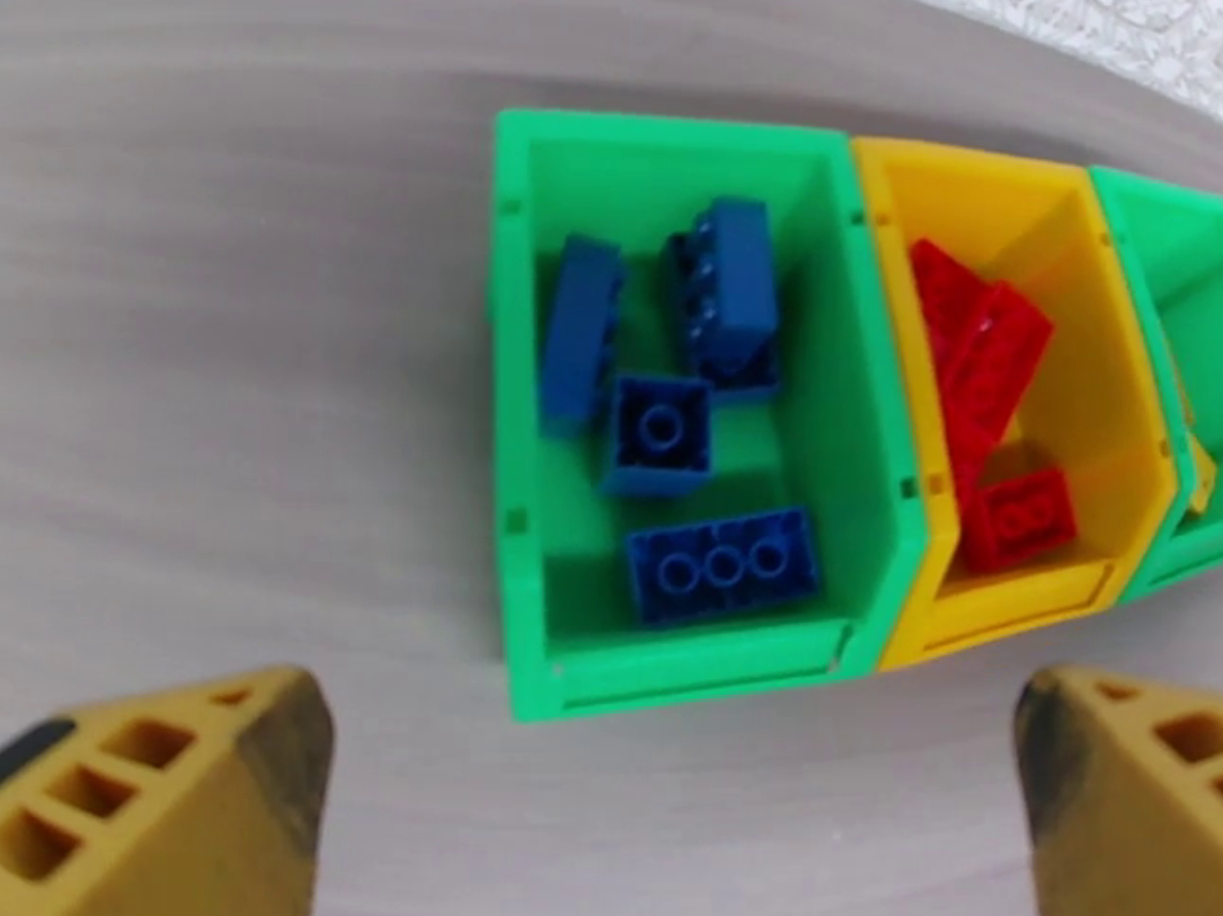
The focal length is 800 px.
Please state whether the blue brick at pixel (582, 318) is down or up from the blue lego at pixel (744, 563) in the image frame. Up
Which direction on screen, down or up, brings the blue brick at pixel (582, 318) to the green plastic bin at pixel (618, 178)? Up
